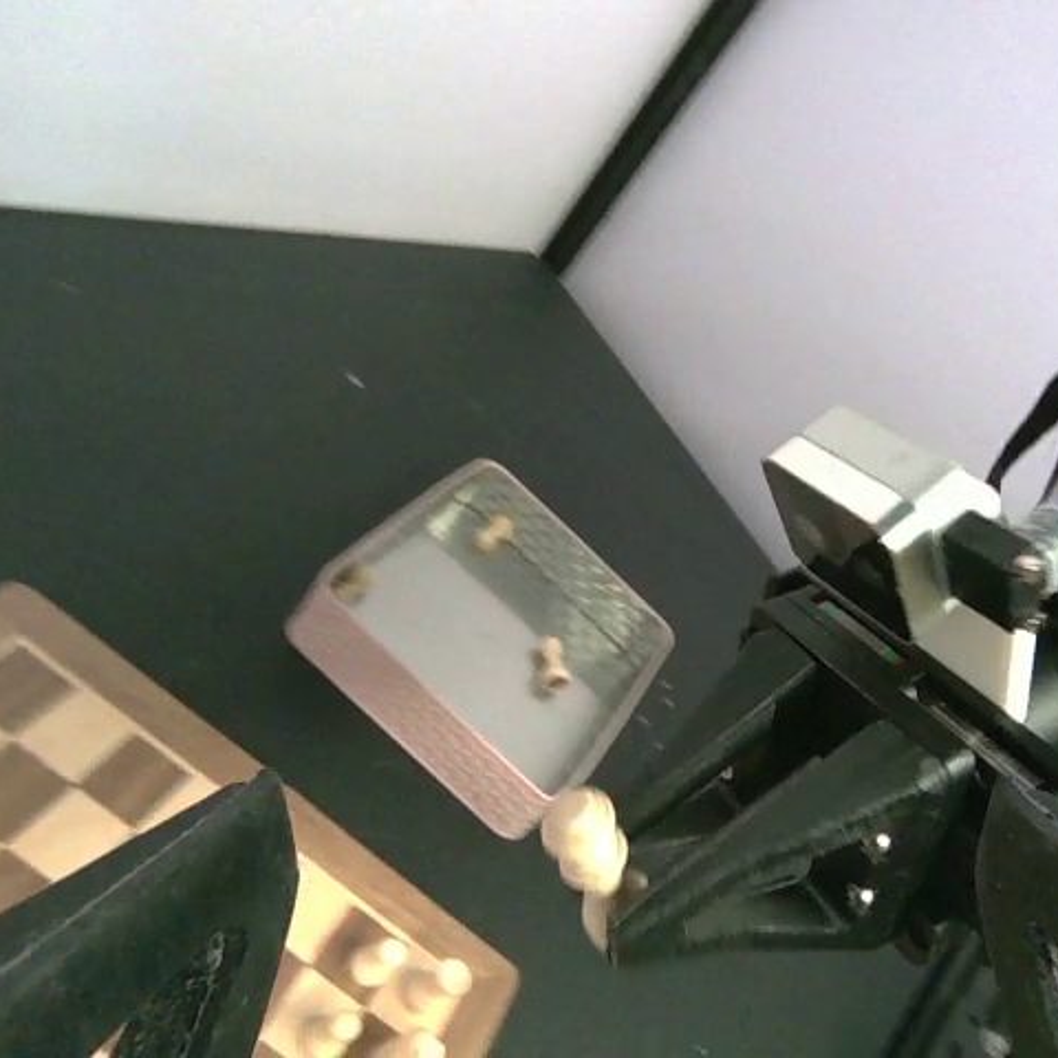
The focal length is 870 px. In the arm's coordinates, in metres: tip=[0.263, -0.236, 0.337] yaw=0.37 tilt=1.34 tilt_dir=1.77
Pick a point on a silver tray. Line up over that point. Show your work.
Silver tray: pixel (415, 710)
Where the gripper would land: below the image
Offset right in the image ≈ 0.062 m
Offset up in the image ≈ 0.216 m
Image right, in the arm's axes = (cos(yaw), sin(yaw)) = (cos(0.37), sin(0.37)) = (0.932, 0.362)
Image up, in the arm's axes = (-sin(yaw), cos(yaw)) = (-0.362, 0.932)
Move = offset right × image right + offset up × image up = 0.062 × (0.932, 0.362) + 0.216 × (-0.362, 0.932) = (-0.020, 0.224) m
Goal = tip + move = (0.263, -0.236) + (-0.020, 0.224) = (0.243, -0.012) m
Length of the move = √((-0.020)² + 0.224²) = 0.225 m
Lined up already (within 0.02 m)? 0.225 ≥ 0.02, so no
